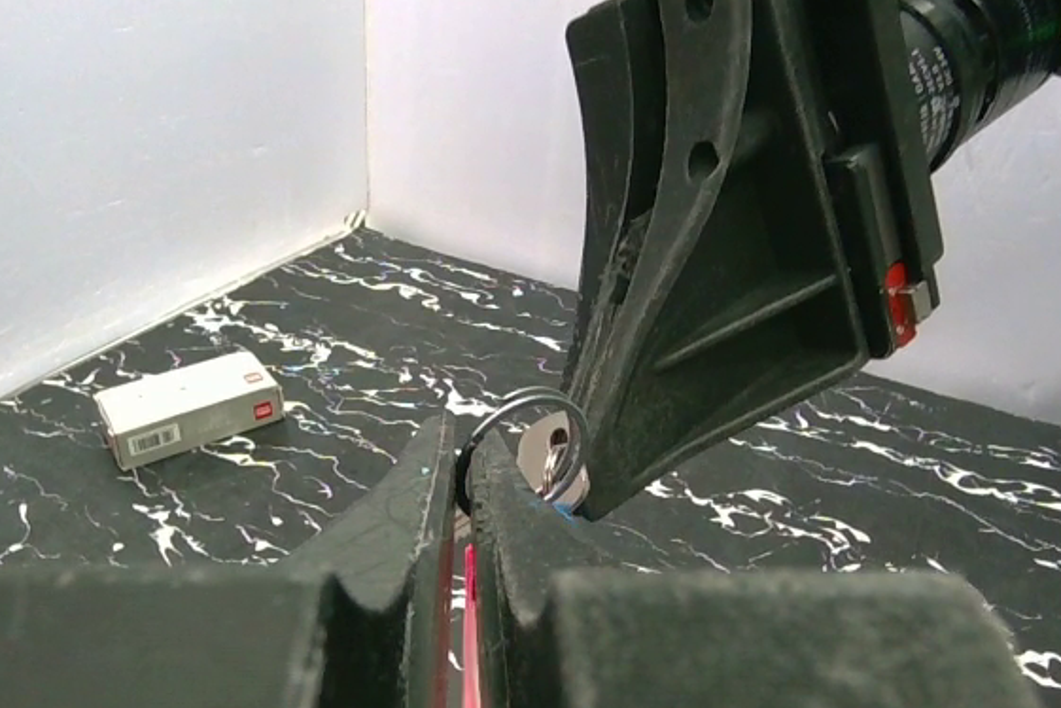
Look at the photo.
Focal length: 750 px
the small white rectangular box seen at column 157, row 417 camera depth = 0.484 meters
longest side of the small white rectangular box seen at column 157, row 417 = 0.110 meters
